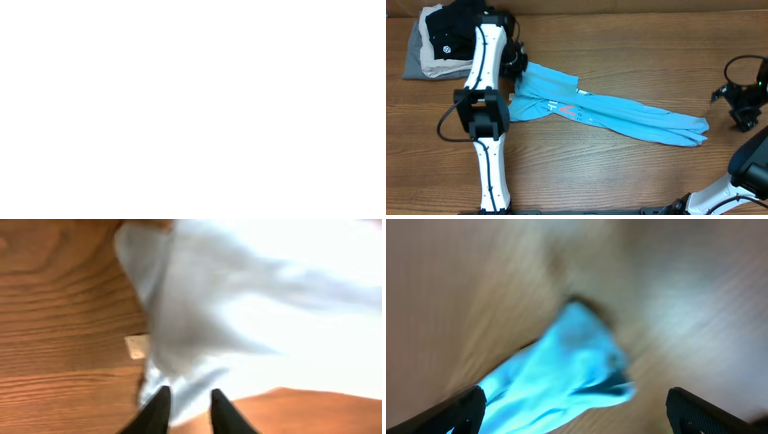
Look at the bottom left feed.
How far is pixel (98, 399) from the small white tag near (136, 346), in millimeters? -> 89 millimeters.
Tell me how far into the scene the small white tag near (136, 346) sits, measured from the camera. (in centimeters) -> 17.8 centimeters.
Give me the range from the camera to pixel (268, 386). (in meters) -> 0.226 meters.
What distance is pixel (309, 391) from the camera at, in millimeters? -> 241 millimeters.
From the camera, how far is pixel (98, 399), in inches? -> 8.4 inches.
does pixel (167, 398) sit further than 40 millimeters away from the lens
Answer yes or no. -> Yes.
